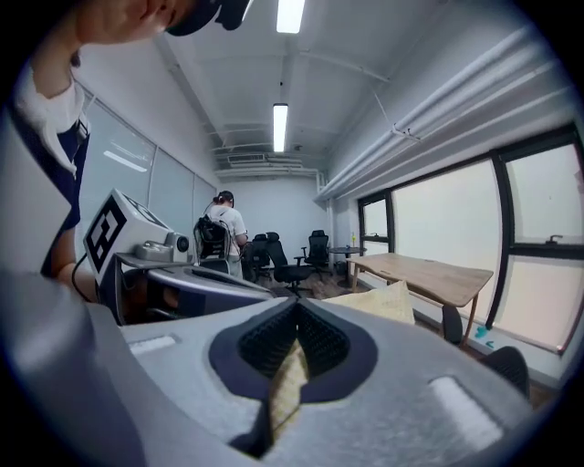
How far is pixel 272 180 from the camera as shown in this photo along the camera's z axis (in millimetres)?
4073

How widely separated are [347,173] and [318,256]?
2.306 metres

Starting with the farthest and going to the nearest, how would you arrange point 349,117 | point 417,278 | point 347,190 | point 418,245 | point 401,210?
point 347,190 > point 349,117 > point 401,210 > point 418,245 > point 417,278

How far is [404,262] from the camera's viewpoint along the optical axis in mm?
1321

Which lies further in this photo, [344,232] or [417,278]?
[344,232]

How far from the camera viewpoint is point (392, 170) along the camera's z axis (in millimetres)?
1748

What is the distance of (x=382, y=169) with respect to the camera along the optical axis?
1927mm

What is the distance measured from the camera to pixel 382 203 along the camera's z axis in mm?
2444

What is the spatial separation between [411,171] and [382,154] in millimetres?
480

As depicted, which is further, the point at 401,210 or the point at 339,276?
the point at 339,276

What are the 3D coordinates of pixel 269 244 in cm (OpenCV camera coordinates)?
(-44.0, 26.8, 262.4)

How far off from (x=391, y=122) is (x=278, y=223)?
11.402 feet

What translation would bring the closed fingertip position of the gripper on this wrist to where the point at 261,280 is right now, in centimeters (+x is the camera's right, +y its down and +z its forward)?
(-78.5, 121.2, 325.5)

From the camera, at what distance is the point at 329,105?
2.057 m

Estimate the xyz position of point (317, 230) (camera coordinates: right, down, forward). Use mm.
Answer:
(749, -21, 4159)

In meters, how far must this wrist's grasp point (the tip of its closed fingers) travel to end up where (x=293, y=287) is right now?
2.587

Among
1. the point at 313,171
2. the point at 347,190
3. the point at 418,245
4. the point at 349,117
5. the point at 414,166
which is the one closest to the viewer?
the point at 414,166

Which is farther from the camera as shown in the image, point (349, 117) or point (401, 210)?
point (349, 117)

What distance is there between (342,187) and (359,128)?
4.237 feet

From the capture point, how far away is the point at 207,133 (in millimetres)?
2568

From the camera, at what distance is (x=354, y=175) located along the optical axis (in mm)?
2199

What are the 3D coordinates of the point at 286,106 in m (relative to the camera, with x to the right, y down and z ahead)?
(-0.079, -1.782, 1.573)

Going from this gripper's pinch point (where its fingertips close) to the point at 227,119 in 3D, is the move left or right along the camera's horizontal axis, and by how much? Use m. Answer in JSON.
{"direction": "left", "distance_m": 1.414}

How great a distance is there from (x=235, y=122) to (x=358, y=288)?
178.11 inches

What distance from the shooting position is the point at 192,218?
2476 mm

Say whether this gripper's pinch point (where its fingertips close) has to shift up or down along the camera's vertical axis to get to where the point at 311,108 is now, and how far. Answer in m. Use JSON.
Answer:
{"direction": "up", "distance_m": 2.462}

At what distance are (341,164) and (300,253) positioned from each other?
2677mm
